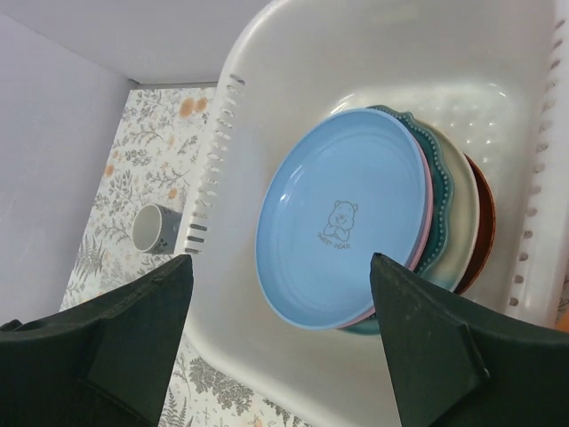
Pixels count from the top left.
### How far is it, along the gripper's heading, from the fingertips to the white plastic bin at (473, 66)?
24.1 cm

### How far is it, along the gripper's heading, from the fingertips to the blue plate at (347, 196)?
14.1 cm

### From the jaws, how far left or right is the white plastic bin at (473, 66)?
18.0 cm right

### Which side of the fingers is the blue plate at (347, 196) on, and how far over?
5.8 cm right

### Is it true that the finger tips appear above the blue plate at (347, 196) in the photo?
no

